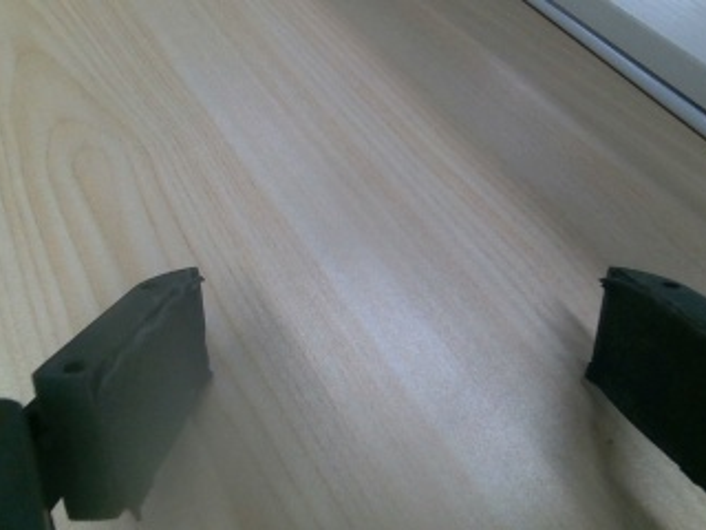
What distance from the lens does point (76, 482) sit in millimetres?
69

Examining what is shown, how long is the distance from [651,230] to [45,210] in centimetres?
20.7

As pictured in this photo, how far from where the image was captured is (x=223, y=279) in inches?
5.89

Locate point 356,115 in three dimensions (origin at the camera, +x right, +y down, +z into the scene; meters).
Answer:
(0.001, -0.058, 0.187)

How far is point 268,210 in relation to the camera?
0.535 feet

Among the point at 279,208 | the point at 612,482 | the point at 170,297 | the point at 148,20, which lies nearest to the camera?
the point at 170,297

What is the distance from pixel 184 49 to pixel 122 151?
0.060 m

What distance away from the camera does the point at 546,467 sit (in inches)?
4.94

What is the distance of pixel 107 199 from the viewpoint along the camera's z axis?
0.163m

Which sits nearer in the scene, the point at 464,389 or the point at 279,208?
the point at 464,389

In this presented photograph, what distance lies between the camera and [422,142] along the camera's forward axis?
0.181 meters

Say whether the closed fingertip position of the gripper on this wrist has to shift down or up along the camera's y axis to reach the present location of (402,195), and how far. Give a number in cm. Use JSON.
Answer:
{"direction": "up", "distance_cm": 3.3}

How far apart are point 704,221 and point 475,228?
0.272ft

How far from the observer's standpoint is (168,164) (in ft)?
0.563

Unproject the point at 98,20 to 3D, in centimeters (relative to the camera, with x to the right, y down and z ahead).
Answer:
(-11.3, -10.8, 21.1)

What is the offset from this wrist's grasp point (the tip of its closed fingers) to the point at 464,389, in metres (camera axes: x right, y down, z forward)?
(0.022, 0.027, 0.023)

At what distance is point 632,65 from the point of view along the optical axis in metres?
0.207

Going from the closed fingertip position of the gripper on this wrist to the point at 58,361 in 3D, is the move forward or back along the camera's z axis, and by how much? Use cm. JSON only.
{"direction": "back", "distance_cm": 4.6}

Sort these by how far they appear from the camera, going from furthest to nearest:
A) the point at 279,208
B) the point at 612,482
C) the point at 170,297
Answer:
1. the point at 279,208
2. the point at 612,482
3. the point at 170,297

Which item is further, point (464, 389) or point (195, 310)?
point (464, 389)

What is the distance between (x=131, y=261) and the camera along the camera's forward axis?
15.1 centimetres

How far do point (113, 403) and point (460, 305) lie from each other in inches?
4.12

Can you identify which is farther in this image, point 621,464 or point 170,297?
point 621,464

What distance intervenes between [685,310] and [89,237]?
0.530ft

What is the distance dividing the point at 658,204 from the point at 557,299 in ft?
0.196

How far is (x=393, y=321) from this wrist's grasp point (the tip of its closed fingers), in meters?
0.034

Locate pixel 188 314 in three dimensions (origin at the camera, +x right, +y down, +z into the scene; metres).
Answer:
(-0.032, 0.010, 0.092)
